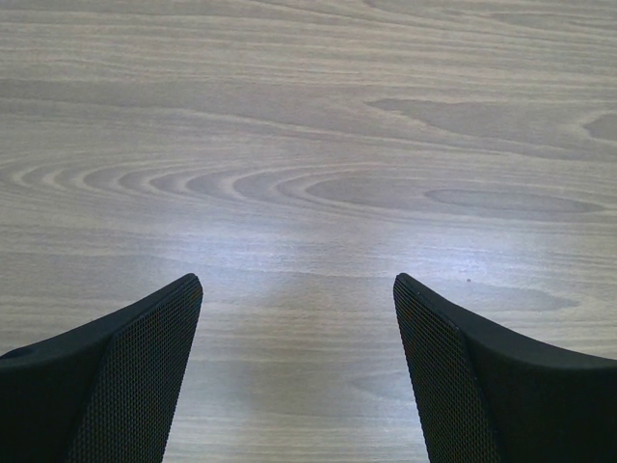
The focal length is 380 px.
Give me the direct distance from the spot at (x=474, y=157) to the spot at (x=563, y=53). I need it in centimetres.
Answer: About 13.2 centimetres, straight-line.
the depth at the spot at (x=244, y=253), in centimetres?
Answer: Roughly 28.7 centimetres from the viewpoint.
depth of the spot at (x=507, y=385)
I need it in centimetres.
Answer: I'd say 6.5 centimetres.
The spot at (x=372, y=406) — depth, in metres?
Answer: Looks like 0.281 metres.
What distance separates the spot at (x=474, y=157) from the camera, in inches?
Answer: The depth is 12.2 inches.
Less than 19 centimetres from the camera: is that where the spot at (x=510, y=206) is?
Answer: no
